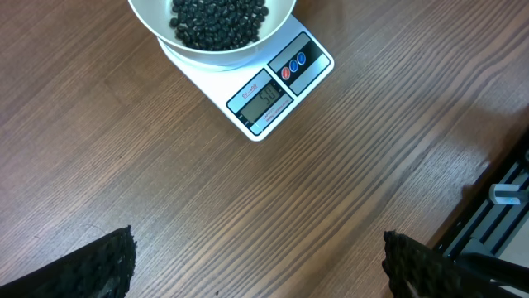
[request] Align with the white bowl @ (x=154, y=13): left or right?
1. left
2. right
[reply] 1
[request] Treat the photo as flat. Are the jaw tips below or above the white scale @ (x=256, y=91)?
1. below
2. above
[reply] 1
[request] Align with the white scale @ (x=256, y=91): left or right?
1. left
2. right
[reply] 1
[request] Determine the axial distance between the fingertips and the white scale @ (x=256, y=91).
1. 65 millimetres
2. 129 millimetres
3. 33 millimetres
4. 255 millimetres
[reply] 4
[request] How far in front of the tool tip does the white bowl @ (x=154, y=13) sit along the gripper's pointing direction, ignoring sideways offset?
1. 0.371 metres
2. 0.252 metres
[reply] 2
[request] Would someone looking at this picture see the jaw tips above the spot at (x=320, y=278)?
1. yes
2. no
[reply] 1
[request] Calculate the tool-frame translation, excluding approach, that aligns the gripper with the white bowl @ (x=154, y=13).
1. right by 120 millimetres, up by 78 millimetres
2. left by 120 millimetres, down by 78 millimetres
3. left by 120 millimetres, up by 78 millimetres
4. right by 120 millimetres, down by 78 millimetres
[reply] 3
